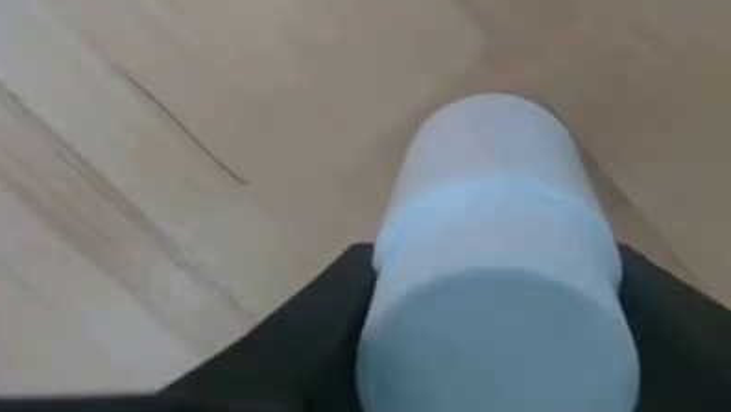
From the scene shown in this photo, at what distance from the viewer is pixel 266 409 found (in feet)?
0.168

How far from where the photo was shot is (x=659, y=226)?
126 mm

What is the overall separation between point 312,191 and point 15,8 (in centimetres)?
7.7

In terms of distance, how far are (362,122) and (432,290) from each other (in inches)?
2.67

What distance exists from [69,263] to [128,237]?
0.020 metres

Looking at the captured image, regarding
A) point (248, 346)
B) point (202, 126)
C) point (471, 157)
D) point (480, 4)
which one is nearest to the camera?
point (248, 346)

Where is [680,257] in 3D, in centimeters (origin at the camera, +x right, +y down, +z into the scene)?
(7.0, 1.2, 12.7)

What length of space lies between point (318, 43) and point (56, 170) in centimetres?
7.5

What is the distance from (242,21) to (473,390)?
9.1cm

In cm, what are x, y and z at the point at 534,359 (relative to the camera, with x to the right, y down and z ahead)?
(2.1, 1.8, 7.1)

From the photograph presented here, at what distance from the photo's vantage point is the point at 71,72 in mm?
143

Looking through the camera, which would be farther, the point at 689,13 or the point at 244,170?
the point at 244,170

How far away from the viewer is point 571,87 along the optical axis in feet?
0.388

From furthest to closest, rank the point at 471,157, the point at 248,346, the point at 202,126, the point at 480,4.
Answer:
1. the point at 202,126
2. the point at 480,4
3. the point at 471,157
4. the point at 248,346

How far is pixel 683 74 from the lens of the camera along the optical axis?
0.368ft

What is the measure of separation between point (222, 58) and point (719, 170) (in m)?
0.109

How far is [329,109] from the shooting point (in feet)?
0.434

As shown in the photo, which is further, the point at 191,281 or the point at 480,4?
the point at 191,281

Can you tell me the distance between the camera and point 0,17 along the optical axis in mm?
141

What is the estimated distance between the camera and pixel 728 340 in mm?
61

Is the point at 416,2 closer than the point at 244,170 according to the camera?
Yes

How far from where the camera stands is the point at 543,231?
0.075 m

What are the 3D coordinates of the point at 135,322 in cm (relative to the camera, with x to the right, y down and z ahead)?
(-6.0, 3.1, 16.8)
